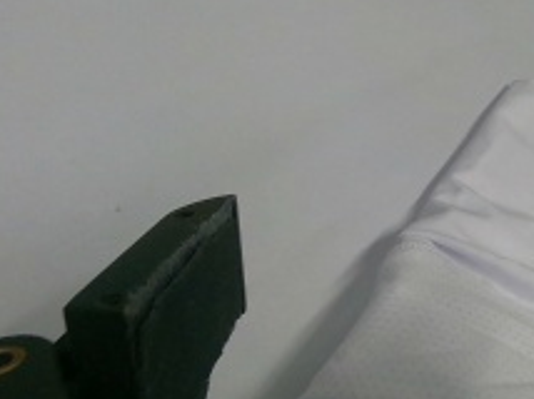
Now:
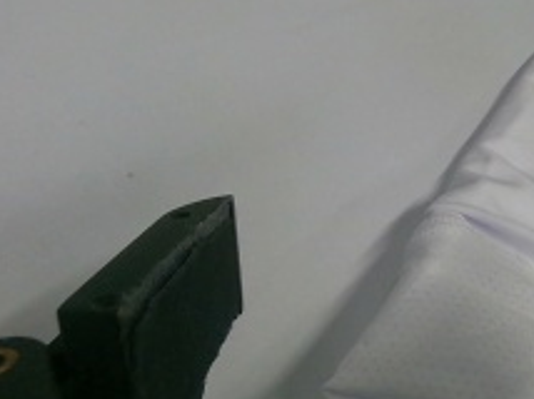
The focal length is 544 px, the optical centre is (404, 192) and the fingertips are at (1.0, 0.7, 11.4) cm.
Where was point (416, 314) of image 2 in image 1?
[384, 332]
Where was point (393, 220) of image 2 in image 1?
[365, 248]
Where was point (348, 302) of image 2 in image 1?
[322, 324]
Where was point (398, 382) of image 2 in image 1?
[366, 395]
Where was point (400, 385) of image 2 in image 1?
[368, 398]
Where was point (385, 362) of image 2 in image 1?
[354, 377]
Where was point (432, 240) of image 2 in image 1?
[403, 264]
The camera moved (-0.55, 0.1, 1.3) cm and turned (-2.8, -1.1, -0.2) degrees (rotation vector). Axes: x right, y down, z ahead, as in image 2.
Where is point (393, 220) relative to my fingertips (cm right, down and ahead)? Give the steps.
Match in image 1: (365, 248)
Lens distortion: small, but the point shifts too little to triangulate reliably
Depth ~ 17.0 cm
Right of the camera = (x - centre x) * depth / focal length = (393 - 404) * 17.0 / 544 = -0.3 cm
Down from the camera = (y - centre y) * depth / focal length = (220 - 192) * 17.0 / 544 = 0.9 cm
From the fingertips = (right, down, depth) - fingertips = (-0.3, 0.9, 17.0) - (1.0, 0.7, 11.4) = (-1.3, 0.2, 5.6) cm
Between the fingers? no
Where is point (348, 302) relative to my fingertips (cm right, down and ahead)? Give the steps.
Match in image 1: (322, 324)
Lens distortion: small
Corrected for the turn = (322, 324) rotated by (2.8, 1.1, 0.2) degrees = (333, 296)
Parallax in x = 333 - 348 = -15 px
Pixels from centre = 333 - 404 = -71 px
Depth = (focal length * move right - pixels from centre * move ahead) / parallax = (544 * (-0.55) - (-71) * 1.3) / (-15) = (-299.2 - (-92.3)) / (-15) = -206.9 / (-15) = 13.8 cm
Right of the camera = (x - centre x) * depth / focal length = (348 - 404) * 13.8 / 544 = -1.4 cm
Down from the camera = (y - centre y) * depth / focal length = (302 - 192) * 13.8 / 544 = 2.8 cm
From the fingertips = (right, down, depth) - fingertips = (-1.4, 2.8, 13.8) - (1.0, 0.7, 11.4) = (-2.4, 2.1, 2.4) cm
Between the fingers? no
